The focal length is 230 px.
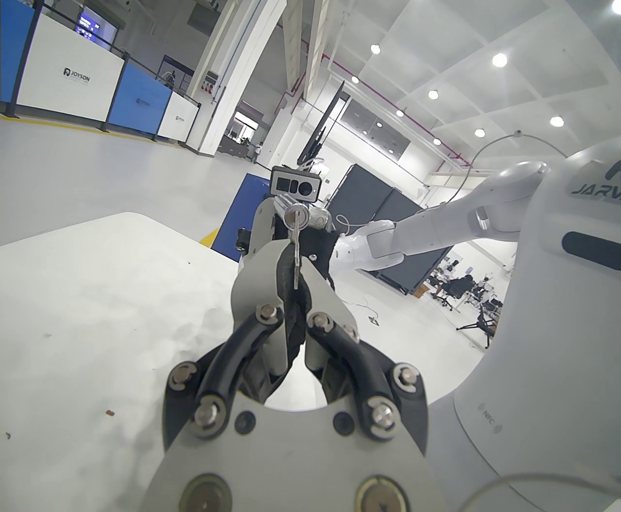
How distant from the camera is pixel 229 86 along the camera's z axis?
15.961 feet

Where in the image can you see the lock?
[302, 217]

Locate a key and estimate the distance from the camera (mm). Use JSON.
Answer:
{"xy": [297, 252], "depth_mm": 131}

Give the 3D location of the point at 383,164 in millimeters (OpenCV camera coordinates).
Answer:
(2582, -2846, 6836)

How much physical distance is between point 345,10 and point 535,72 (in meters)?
3.689

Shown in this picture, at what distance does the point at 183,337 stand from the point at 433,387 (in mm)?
2487

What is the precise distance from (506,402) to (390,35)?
6319mm

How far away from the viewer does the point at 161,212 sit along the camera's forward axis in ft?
7.240

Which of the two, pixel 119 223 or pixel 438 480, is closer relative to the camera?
pixel 438 480

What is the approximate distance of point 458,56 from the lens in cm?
386.0

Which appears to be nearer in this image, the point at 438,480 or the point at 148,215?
the point at 438,480

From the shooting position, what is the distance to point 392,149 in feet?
22.191

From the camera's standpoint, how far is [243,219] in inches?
47.06

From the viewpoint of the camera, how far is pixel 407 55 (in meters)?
4.511

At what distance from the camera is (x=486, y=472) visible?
0.811 ft

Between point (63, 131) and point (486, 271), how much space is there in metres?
8.447

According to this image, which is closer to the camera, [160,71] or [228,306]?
[228,306]

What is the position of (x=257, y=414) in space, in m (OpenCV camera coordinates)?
(-0.011, 0.042, 0.061)

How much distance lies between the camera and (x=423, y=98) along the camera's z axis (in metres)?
5.348
